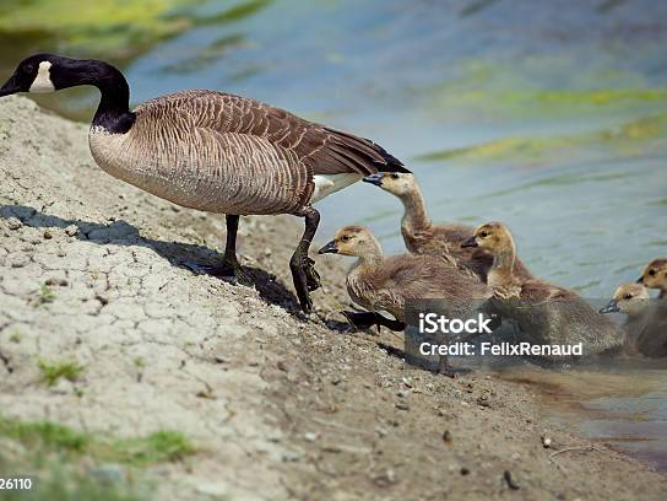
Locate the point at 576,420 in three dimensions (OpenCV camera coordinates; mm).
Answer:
(1789, 1248, 16356)

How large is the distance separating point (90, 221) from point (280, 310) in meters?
1.87

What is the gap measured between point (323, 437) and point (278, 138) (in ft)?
15.0

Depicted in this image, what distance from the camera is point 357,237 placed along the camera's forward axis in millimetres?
18656

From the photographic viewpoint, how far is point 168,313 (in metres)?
14.6

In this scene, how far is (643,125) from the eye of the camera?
97.0ft

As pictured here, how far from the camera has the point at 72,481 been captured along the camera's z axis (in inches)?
427

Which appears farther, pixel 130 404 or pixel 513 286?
pixel 513 286

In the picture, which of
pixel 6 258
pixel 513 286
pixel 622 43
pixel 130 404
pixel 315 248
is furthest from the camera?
pixel 622 43

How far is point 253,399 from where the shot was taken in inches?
519

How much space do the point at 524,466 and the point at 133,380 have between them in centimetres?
246

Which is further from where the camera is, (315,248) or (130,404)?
(315,248)

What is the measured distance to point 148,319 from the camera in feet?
47.1

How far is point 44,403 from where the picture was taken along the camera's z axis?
12292 millimetres

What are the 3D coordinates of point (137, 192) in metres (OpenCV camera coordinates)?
(-1.88, -0.56, 21.44)

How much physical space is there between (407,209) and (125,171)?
224 inches

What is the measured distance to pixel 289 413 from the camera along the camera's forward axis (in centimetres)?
1318

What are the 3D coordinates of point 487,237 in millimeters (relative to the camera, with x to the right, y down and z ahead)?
(1354, -113, 19592)

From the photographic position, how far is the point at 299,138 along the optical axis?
17.2 m

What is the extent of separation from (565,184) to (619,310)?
7.01 metres

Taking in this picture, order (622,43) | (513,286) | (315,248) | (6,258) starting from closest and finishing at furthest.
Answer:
(6,258) → (513,286) → (315,248) → (622,43)

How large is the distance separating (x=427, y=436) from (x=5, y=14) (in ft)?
98.1
